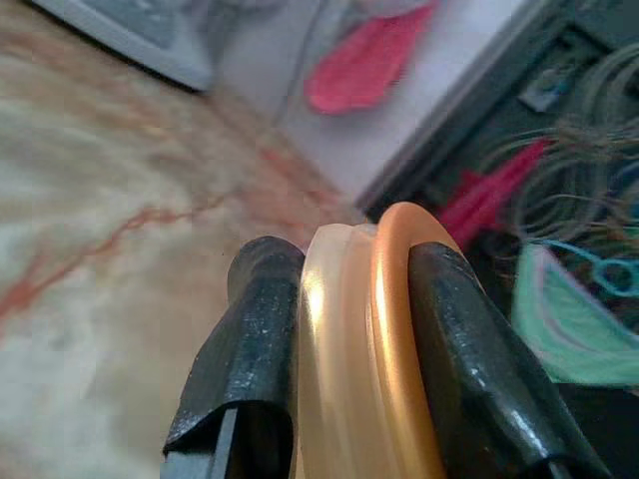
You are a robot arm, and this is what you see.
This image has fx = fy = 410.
What's the camera depth reading for the spot at (x=327, y=335)?
(a) 76 mm
(b) 151 mm
(c) 38 mm
(a)

What is the distance between the spot at (x=149, y=116) and the lid near (x=369, y=330), measured point to point?
(a) 435 mm
(b) 817 mm
(a)

Please report the distance between the lens and the lid near (x=369, y=330).
(a) 76 mm
(b) 134 mm
(a)

Which one is farther, camera-wise: the spot at (x=462, y=127) or the spot at (x=149, y=116)?
(a) the spot at (x=462, y=127)
(b) the spot at (x=149, y=116)
(a)

At what distance from the camera does the spot at (x=224, y=30) appear?
(a) 442 mm
(b) 854 mm
(b)

What is the direct line distance between the spot at (x=462, y=127) and the spot at (x=147, y=374)?
(a) 1174 mm
(b) 749 mm
(b)

The spot at (x=304, y=58) is how far from the camera?
(a) 3141 mm
(b) 810 mm
(c) 1595 mm
(d) 6185 mm
(b)

What's the depth to the spot at (x=399, y=187)?
(a) 850 mm
(b) 394 mm
(c) 1835 mm
(d) 3964 mm
(a)

